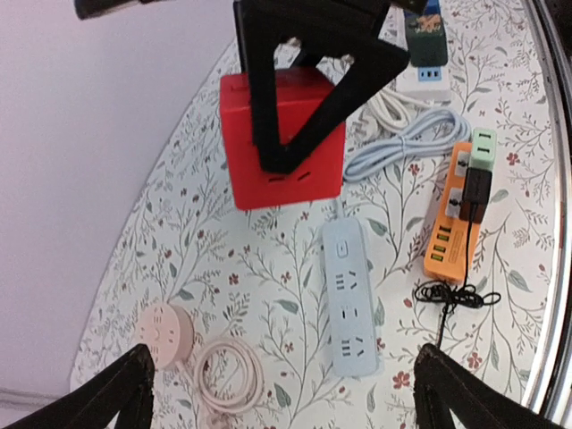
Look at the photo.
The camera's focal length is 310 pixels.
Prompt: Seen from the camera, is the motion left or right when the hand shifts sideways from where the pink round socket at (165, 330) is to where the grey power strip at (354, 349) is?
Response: right

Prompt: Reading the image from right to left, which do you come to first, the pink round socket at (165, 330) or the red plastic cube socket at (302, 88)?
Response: the red plastic cube socket

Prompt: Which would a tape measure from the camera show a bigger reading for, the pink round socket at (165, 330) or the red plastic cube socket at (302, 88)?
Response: the pink round socket

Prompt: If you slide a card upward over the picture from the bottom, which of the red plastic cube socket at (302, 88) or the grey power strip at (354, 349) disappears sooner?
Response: the grey power strip

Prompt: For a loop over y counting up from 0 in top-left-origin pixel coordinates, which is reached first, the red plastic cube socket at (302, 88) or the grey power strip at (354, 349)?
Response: the red plastic cube socket

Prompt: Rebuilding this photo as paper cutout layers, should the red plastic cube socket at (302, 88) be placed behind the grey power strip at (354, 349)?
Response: no

